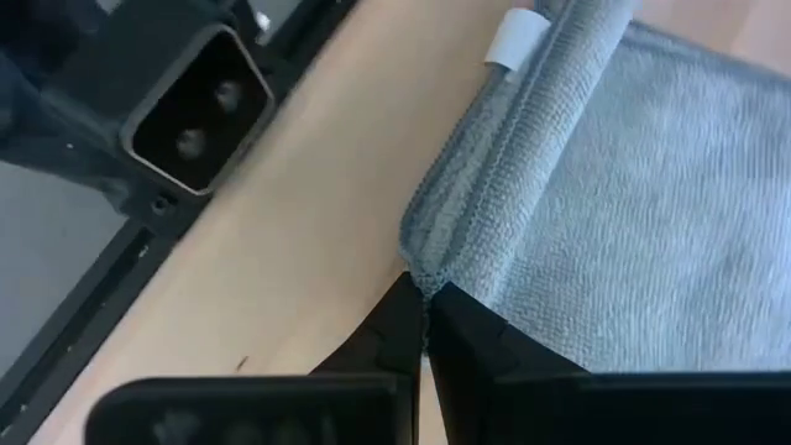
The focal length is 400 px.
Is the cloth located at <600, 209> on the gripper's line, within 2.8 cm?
Nope
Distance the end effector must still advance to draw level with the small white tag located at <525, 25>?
2.3 in
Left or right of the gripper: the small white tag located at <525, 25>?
Right
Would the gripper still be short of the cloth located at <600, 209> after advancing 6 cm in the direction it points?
Nope
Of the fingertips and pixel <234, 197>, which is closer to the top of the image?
Pixel <234, 197>
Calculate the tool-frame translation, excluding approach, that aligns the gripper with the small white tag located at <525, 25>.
Right 1.4 in / up 2.8 in
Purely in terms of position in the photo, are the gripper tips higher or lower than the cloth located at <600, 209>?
Lower
